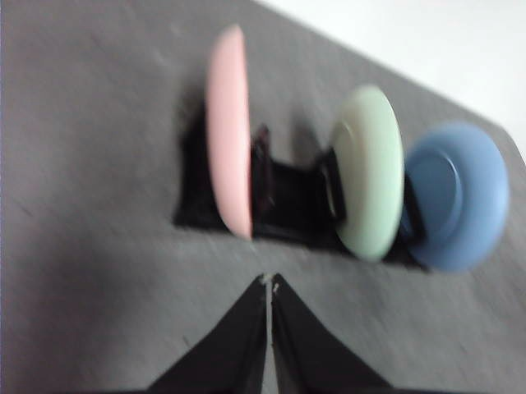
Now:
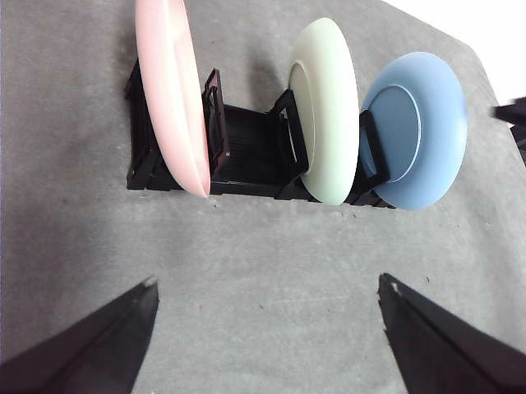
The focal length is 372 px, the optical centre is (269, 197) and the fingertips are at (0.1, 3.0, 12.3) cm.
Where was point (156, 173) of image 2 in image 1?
[202, 214]
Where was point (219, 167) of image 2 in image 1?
[261, 213]
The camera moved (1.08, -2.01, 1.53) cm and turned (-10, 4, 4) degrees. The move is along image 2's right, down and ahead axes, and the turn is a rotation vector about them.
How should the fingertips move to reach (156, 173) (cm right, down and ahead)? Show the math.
In image 1: (202, 214)
Lens distortion: small
Without the rotation = (202, 214) rotated by (10, -4, -4) degrees = (173, 154)
Parallax in y = 154 - 173 = -19 px
Pixels from centre = 154 - 197 = -43 px
Depth = (focal length × move down - pixels from centre × move ahead) / parallax = (372 × (-2.01) - (-43) × 1.53) / (-19) = (-747.72 - (-65.79)) / (-19) = -681.93 / (-19) = 35.9 cm
Right of the camera = (x - centre x) × depth / focal length = (156 - 269) × 35.9 / 372 = -10.9 cm
Down from the camera = (y - centre y) × depth / focal length = (173 - 197) × 35.9 / 372 = -2.3 cm
From the fingertips = (right, down, depth) - fingertips = (-10.9, -2.3, 35.9) - (0.1, 3.0, 12.3) = (-11.0, -5.3, 23.6) cm
Between the fingers? no
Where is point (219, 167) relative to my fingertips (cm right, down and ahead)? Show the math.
In image 1: (261, 213)
Lens distortion: small
Without the rotation = (261, 213) rotated by (10, -4, -4) degrees = (234, 149)
Parallax in y = 149 - 167 = -18 px
Pixels from centre = 149 - 197 = -48 px
Depth = (focal length × move down - pixels from centre × move ahead) / parallax = (372 × (-2.01) - (-48) × 1.53) / (-18) = (-747.72 - (-73.44)) / (-18) = -674.28 / (-18) = 37.5 cm
Right of the camera = (x - centre x) × depth / focal length = (219 - 269) × 37.5 / 372 = -5.0 cm
Down from the camera = (y - centre y) × depth / focal length = (167 - 197) × 37.5 / 372 = -3.0 cm
From the fingertips = (right, down, depth) - fingertips = (-5.0, -3.0, 37.5) - (0.1, 3.0, 12.3) = (-5.1, -6.0, 25.2) cm
Between the fingers? no
